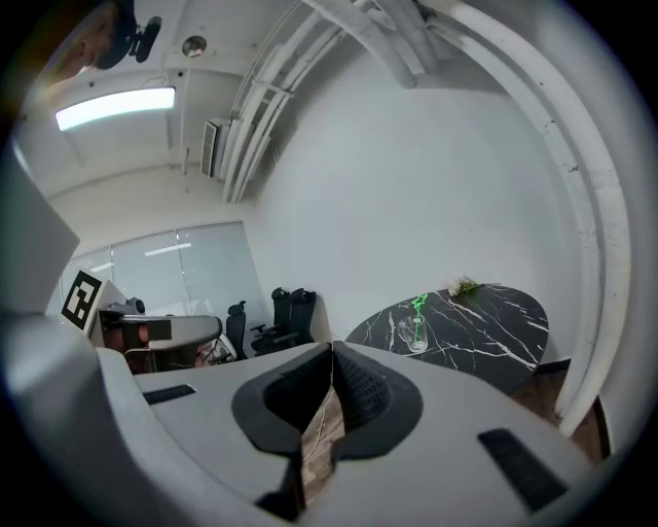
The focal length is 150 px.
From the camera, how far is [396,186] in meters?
0.956

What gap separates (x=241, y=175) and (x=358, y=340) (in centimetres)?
266.3

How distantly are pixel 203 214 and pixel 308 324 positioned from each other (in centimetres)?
253.0

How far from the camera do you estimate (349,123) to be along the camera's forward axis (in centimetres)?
105.3

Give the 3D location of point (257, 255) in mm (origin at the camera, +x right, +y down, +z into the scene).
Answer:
(-1319, -155, 2647)

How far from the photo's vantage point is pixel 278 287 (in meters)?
2.547

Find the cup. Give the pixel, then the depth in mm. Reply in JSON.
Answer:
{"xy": [415, 335], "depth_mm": 494}

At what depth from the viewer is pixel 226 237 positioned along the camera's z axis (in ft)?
7.909

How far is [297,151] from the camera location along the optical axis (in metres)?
1.580

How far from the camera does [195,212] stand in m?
2.094

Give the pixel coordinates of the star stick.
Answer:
(419, 304)

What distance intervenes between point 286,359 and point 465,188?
1.091 metres

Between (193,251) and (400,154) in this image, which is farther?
(193,251)

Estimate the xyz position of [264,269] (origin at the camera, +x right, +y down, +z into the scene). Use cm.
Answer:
(-116.0, 8.3, 261.0)

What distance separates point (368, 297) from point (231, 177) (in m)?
2.564

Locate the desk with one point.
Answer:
(483,330)

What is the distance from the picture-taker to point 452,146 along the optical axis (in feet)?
2.095

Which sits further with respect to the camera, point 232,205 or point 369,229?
point 232,205

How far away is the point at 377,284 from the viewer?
48.67 inches

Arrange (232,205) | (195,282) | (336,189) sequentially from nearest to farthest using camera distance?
(336,189)
(195,282)
(232,205)
